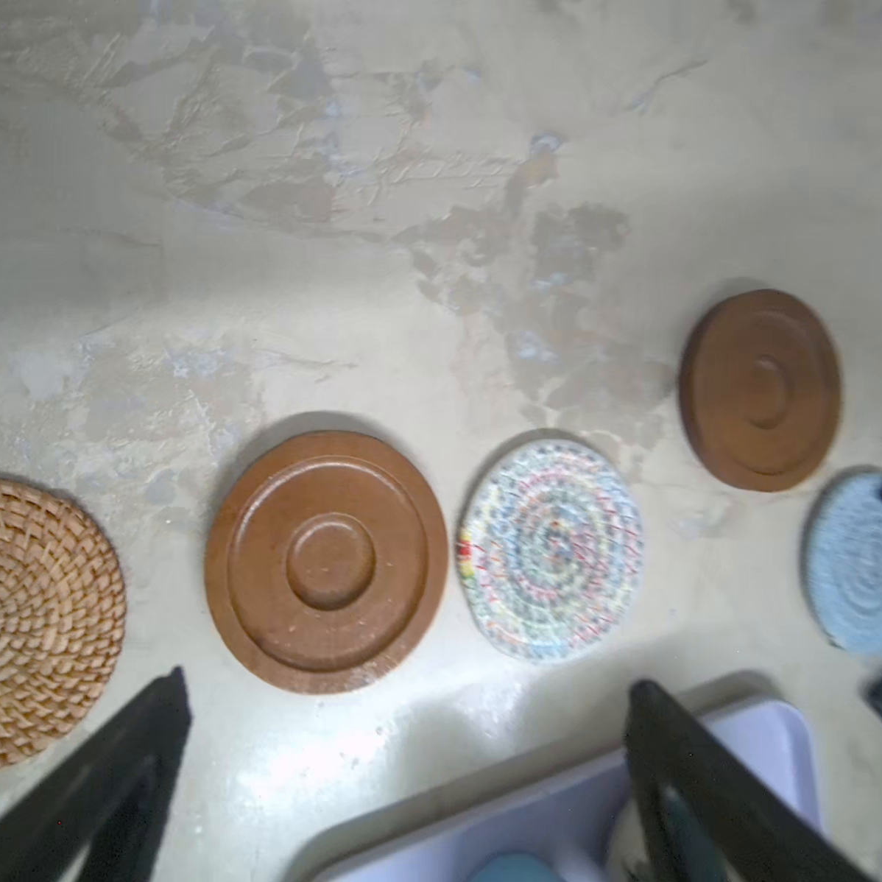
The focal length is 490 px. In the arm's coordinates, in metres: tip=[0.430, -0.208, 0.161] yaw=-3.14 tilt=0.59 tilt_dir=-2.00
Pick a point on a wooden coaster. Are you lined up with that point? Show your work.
Wooden coaster: pixel (325, 562)
Going straight down, the gripper lands at: (332, 568)
Error right in the image ~ -0.004 m
Error up in the image ~ 0.003 m
Image right, in the arm's axes = (cos(yaw), sin(yaw)) = (cos(-3.14), sin(-3.14)) = (-1.000, -0.002)
Image up, in the arm's axes = (-sin(yaw), cos(yaw)) = (0.002, -1.000)
Move = error right * image right + error up * image up = -0.004 * (-1.000, -0.002) + 0.003 * (0.002, -1.000) = (0.004, -0.003) m
Goal = tip + move = (0.430, -0.208) + (0.004, -0.003) = (0.434, -0.211) m
Distance to move = sqrt(0.004**2 + (-0.003)**2) = 0.005 m
Lined up (within 0.02 m)? 0.005 < 0.02, so yes
